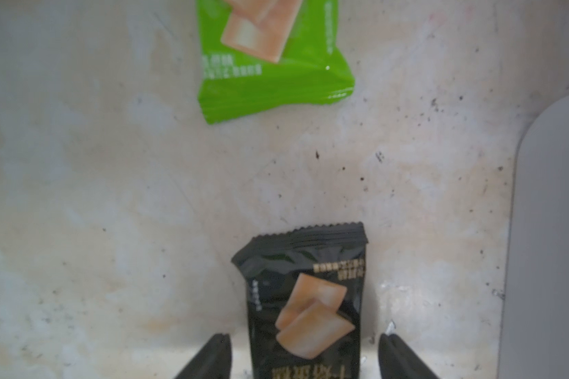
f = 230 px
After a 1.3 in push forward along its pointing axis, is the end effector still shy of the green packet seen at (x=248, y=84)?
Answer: No.
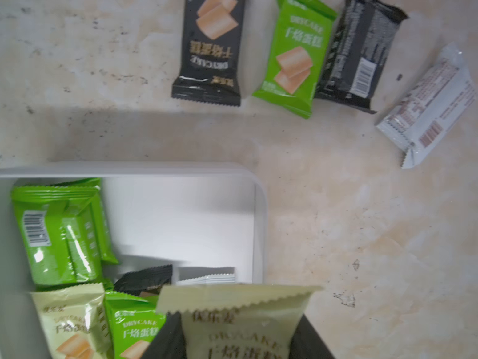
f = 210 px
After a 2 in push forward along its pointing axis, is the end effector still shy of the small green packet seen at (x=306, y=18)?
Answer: Yes.
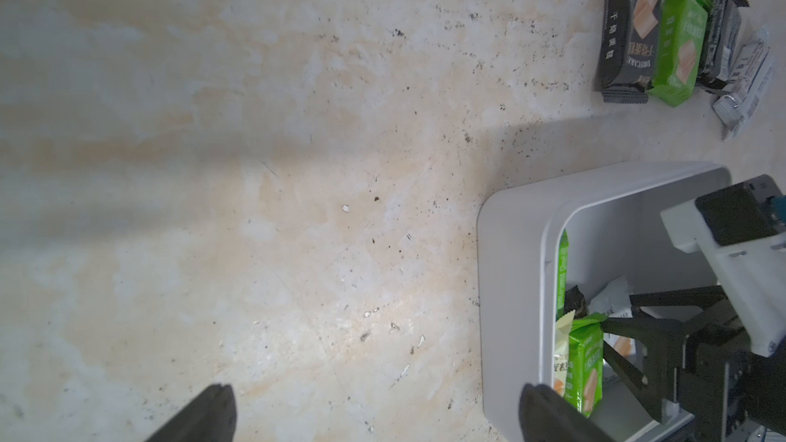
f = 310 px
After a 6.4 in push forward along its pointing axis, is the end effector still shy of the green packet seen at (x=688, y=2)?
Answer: Yes.
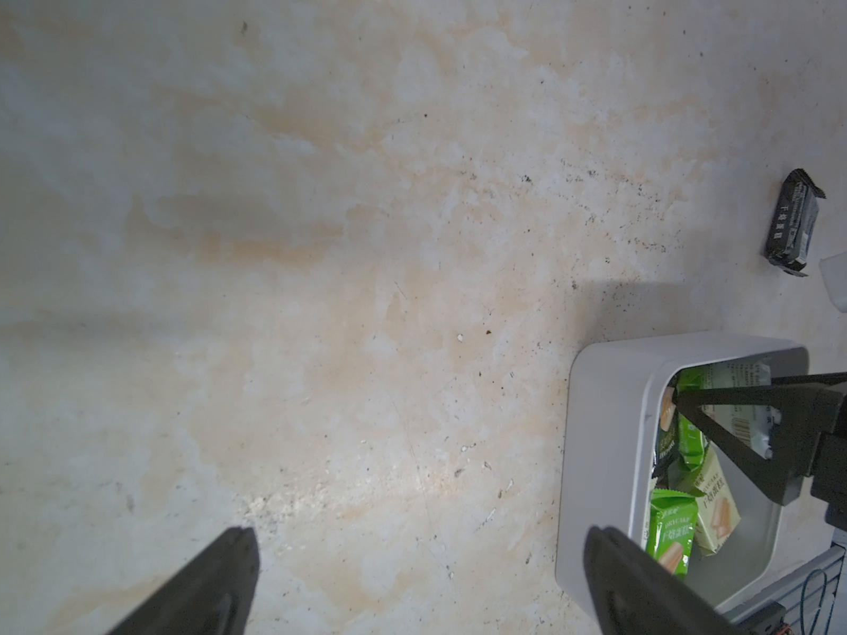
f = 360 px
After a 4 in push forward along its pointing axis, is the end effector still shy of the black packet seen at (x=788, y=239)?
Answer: Yes.
